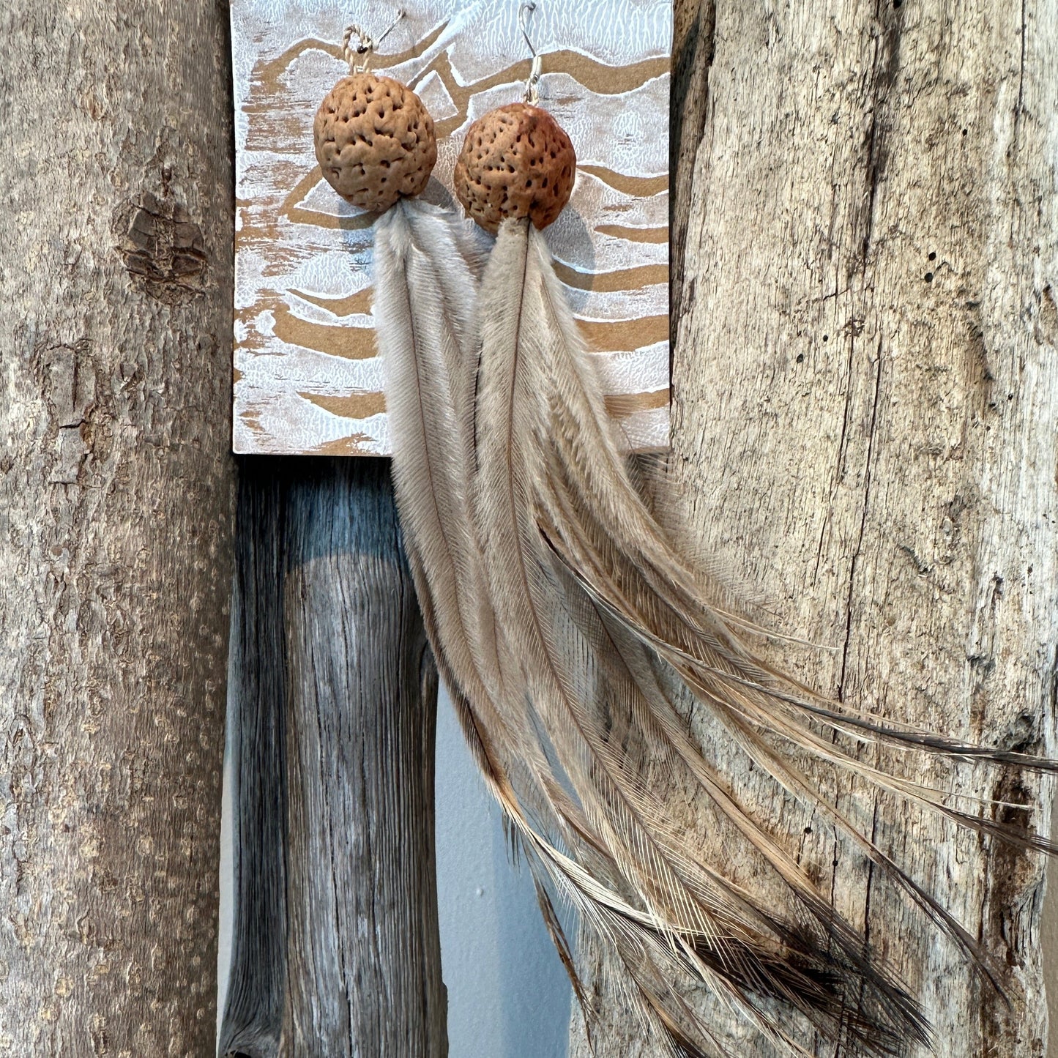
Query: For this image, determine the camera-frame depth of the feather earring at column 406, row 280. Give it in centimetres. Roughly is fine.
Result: I'd estimate 22 centimetres.
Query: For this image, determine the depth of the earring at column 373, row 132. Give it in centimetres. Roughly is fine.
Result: I'd estimate 21 centimetres.
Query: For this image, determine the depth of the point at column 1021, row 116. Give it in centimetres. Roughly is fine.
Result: I'd estimate 21 centimetres.
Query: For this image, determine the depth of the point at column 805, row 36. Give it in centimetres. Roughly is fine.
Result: I'd estimate 22 centimetres.
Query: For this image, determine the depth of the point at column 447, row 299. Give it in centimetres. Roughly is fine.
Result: I'd estimate 22 centimetres.
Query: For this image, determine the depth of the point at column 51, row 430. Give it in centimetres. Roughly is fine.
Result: I'd estimate 21 centimetres.
